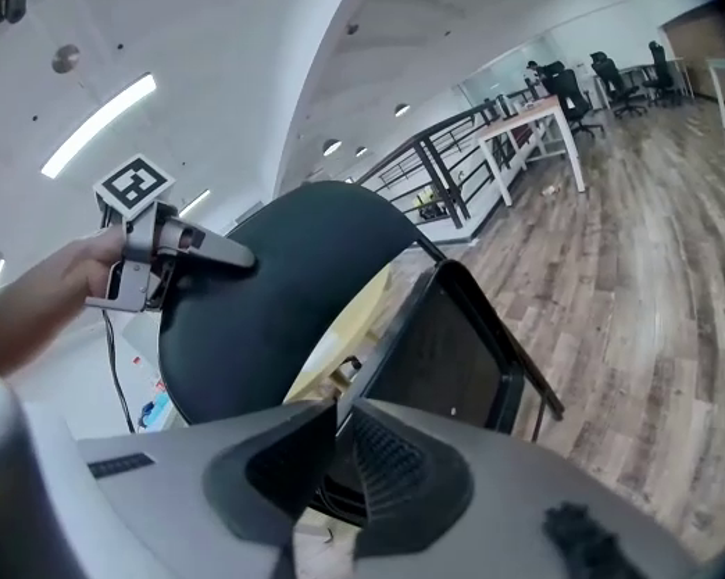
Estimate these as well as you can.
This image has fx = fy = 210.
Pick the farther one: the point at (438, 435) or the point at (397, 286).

The point at (397, 286).

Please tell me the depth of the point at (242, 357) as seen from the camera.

20.6 centimeters.

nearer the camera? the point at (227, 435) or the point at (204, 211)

The point at (227, 435).

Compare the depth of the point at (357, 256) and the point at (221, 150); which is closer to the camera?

The point at (357, 256).

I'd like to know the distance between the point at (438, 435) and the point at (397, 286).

188.5 centimeters.

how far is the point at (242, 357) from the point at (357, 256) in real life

20.1 centimeters.

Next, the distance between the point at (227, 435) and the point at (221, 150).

586.9 centimeters.

